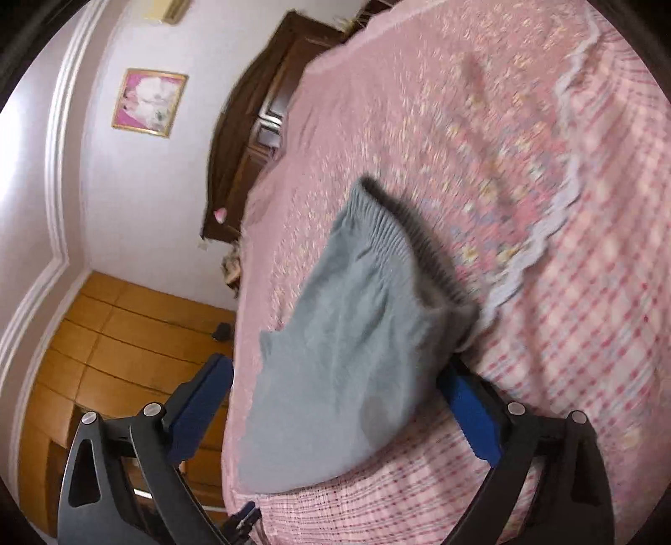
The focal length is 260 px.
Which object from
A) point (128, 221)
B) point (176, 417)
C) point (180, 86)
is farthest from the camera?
point (128, 221)

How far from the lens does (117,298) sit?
1944 millimetres

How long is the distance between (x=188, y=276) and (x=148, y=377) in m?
1.079

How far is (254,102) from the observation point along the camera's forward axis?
1.503 metres

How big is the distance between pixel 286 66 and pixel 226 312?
233.1 centimetres

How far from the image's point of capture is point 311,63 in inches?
49.88

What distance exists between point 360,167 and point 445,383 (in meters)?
0.198

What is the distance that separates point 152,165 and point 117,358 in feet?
5.450

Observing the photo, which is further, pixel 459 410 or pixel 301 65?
pixel 301 65

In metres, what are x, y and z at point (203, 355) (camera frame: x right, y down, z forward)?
(-1.175, 0.674, 2.064)

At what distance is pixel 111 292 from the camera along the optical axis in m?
1.934

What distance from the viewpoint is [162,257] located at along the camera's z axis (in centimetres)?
213.5

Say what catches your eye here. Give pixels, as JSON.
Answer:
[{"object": "waistband", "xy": [386, 226]}]

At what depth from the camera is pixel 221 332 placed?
2288 mm

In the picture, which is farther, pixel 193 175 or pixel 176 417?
pixel 193 175

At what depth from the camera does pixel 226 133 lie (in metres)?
1.614

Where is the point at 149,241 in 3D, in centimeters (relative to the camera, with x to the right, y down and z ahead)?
(-177.3, -37.3, 201.4)

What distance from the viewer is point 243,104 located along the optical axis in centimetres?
150.2
